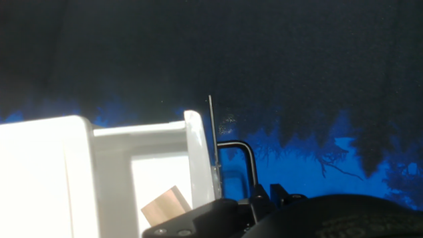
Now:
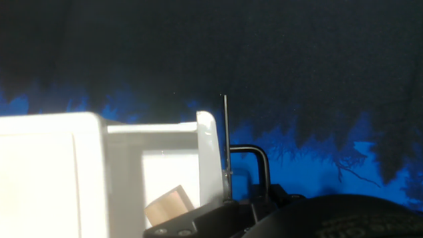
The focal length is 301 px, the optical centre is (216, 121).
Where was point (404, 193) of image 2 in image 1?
[386, 184]
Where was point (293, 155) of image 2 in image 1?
[277, 154]
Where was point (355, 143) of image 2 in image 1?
[336, 139]
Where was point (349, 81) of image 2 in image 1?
[327, 81]
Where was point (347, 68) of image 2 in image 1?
[323, 69]
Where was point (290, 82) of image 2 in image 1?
[271, 85]
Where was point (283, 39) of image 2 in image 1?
[262, 46]
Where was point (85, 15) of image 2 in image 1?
[75, 33]
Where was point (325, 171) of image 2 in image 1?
[309, 168]
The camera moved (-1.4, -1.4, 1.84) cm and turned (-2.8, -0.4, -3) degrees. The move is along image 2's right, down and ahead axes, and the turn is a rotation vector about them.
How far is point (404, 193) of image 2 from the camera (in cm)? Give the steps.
Same point in image 1: (386, 184)
Lens distortion: small
Corrected for the turn = (386, 184) rotated by (2.8, 0.4, 3) degrees = (384, 178)
Shift in x = 384 − 404 = -20 px
Pixels from centre = 384 − 216 = 168 px
Depth = (focal length × move right − pixels from centre × move ahead) / shift = (301 × (-1.4) − 168 × 1.84) / (-20) = (-421.4 − 309.12) / (-20) = -730.52 / (-20) = 36.5 cm
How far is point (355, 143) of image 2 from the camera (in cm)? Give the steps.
Same point in image 1: (336, 139)
Lens distortion: small
Corrected for the turn = (336, 139) rotated by (2.8, 0.4, 3) degrees = (337, 131)
Shift in x = 337 − 355 = -18 px
Pixels from centre = 337 − 216 = 121 px
Depth = (focal length × move right − pixels from centre × move ahead) / shift = (301 × (-1.4) − 121 × 1.84) / (-18) = (-421.4 − 222.64) / (-18) = -644.04 / (-18) = 35.8 cm
